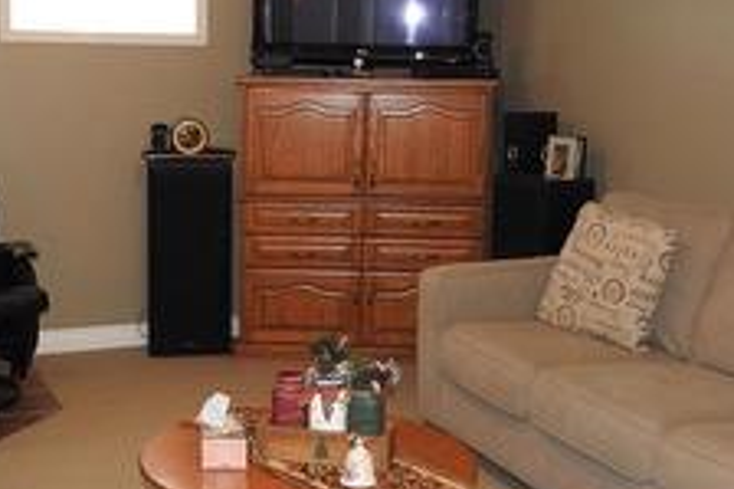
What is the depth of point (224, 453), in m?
2.831
